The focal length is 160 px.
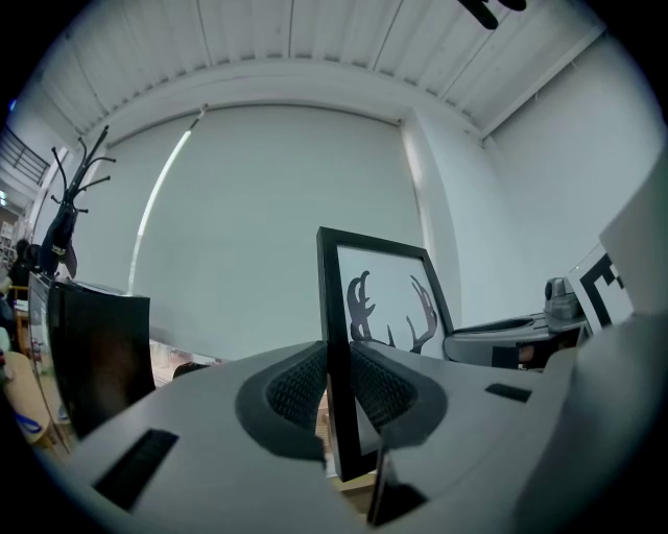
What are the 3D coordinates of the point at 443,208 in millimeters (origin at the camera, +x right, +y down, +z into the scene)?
(614, -326, 776)

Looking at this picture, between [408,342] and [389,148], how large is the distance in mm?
1344

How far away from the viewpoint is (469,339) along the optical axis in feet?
0.403

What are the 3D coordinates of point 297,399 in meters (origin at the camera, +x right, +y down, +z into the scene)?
(-0.021, 0.074, 0.069)

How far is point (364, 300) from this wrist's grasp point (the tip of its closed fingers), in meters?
0.035

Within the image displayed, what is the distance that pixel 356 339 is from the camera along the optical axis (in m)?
0.117

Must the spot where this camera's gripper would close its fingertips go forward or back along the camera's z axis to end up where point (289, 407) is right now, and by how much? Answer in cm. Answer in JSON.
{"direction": "back", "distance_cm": 4.8}

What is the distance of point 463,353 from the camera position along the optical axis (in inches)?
4.84

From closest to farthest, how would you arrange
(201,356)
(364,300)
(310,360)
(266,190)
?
1. (310,360)
2. (364,300)
3. (201,356)
4. (266,190)

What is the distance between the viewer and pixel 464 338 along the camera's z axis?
12.6cm

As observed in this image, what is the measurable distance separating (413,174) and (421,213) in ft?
1.090

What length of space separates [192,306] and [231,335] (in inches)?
9.09

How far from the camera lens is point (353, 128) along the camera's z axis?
3.219ft

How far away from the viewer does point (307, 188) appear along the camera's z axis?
788 mm

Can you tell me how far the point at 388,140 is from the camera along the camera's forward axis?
103.2 centimetres

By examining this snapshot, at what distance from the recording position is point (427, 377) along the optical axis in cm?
5.6

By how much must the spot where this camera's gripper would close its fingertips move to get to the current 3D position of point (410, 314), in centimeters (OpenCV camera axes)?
(6.4, -0.5, 3.0)

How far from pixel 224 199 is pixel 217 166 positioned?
27.4cm

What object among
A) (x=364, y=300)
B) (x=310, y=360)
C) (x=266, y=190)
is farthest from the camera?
(x=266, y=190)

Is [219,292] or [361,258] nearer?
[361,258]

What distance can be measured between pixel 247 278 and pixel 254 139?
90.4 centimetres

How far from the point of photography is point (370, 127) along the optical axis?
102.7 centimetres

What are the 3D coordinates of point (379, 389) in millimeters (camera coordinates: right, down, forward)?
(24, 69, 72)

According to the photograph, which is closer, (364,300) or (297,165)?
(364,300)

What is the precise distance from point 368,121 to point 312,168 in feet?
2.669

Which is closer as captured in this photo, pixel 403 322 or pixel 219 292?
pixel 403 322

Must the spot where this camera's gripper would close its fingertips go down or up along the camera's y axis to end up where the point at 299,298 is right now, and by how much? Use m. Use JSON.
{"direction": "down", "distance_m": 0.096}
